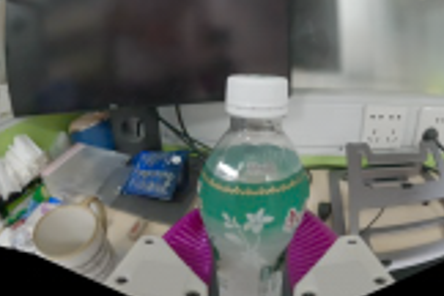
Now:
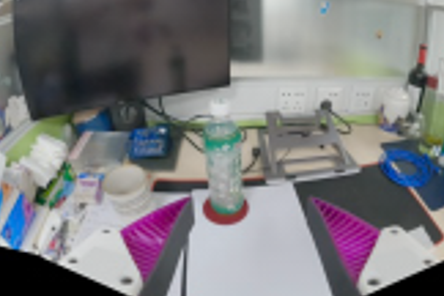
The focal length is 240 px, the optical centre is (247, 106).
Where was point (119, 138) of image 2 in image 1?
[113, 160]
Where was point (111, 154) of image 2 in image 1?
[93, 181]
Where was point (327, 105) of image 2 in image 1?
[432, 135]
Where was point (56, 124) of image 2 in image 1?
[47, 128]
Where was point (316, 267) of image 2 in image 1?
out of view
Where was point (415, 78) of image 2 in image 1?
out of view
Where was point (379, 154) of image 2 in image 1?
out of view
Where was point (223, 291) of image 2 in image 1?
out of view
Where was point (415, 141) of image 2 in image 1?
out of view
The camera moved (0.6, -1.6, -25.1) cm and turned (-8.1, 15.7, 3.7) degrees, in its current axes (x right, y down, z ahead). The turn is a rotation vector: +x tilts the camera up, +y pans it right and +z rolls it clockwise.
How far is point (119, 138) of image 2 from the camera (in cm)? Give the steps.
Same point in image 1: (113, 160)
Lens distortion: too large to triangulate
Depth: about 54.8 cm
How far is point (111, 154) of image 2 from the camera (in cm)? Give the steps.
Same point in image 1: (93, 181)
Lens distortion: too large to triangulate
Depth: about 49.1 cm
